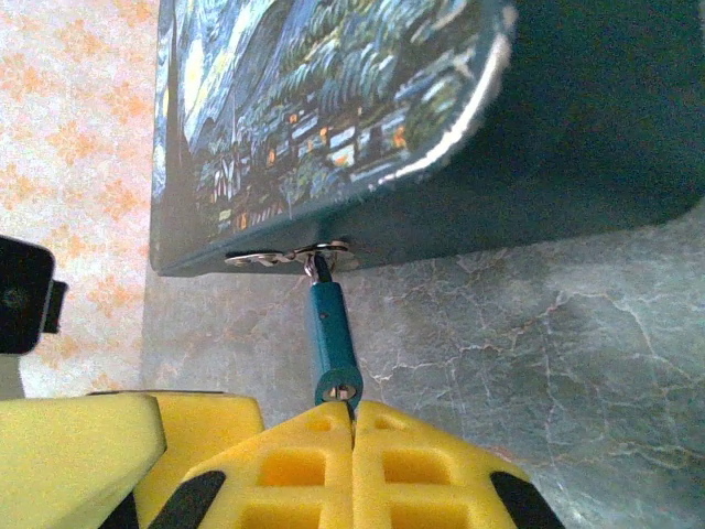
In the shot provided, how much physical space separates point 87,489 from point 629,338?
122 mm

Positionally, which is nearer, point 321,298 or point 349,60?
point 349,60

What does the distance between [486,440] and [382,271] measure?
0.234ft

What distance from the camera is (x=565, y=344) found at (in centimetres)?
11.0

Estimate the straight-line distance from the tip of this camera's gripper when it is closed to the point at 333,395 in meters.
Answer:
0.008

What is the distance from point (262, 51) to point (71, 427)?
9.0cm

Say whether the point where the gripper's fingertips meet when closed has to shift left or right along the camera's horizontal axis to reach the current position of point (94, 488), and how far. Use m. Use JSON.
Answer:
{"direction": "left", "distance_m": 0.055}

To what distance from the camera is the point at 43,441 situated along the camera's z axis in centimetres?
8.9

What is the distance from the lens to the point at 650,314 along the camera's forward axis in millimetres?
95

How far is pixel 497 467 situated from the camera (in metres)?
0.065

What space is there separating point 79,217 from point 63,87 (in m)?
0.177

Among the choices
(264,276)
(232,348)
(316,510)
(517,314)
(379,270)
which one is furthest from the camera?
(232,348)

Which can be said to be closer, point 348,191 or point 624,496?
point 348,191

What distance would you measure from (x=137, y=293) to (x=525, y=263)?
0.648 meters

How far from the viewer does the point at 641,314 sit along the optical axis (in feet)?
0.317

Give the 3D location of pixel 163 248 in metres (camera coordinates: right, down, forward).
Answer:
(-0.072, -0.005, 0.159)

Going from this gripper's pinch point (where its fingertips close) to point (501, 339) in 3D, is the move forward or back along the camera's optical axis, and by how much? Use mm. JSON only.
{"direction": "forward", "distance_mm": 33}

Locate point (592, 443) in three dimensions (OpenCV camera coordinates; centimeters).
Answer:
(5.7, 4.4, 10.4)

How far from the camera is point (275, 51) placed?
8.5cm

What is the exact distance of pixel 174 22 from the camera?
159mm

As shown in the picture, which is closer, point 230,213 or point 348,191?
point 348,191

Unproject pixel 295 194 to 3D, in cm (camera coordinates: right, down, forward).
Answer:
(-1.1, -1.2, 7.6)

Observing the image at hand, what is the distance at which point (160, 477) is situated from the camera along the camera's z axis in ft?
0.465

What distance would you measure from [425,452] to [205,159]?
96 mm

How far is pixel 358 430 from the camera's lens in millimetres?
76

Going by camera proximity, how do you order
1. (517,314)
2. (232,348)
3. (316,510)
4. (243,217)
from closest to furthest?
(316,510)
(243,217)
(517,314)
(232,348)

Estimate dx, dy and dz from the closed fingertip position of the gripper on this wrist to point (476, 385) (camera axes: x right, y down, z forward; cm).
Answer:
(3.6, 0.3, 3.9)
